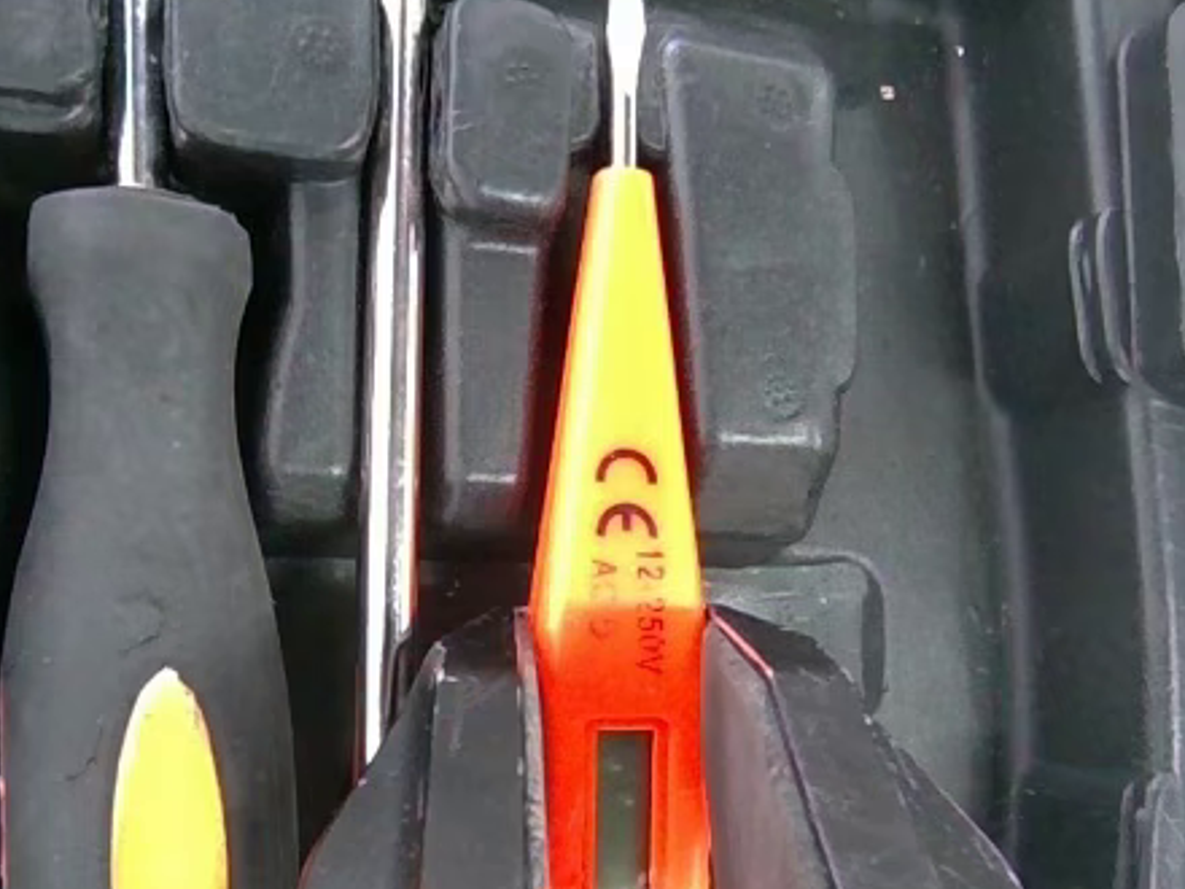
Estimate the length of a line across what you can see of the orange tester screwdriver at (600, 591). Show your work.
Physical size ≈ 1.5 cm
Edges: (534, 592), (701, 590)
Apparent size = √((701 - 534)² + (592 - 590)²) = 167 px
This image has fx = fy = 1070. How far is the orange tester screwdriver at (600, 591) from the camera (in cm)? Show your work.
Depth = focal length × physical size / apparent size = 1070 × 1.5 / 167 = 9.6 cm
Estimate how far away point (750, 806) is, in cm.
7.8
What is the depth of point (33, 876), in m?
0.080
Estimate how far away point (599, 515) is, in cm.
9.4
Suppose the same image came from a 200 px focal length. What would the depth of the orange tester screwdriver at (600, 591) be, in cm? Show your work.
Depth = focal length × physical size / apparent size = 200 × 1.5 / 167 = 1.8 cm
